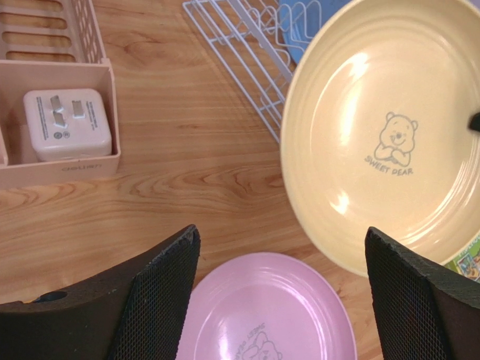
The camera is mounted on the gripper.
Is the white charger most distant from the left or right edge of the photo?
1. right
2. left
1.
Someone who gets it right says the white charger is on which side of the gripper in the camera view, left or right?
1. right
2. left
2.
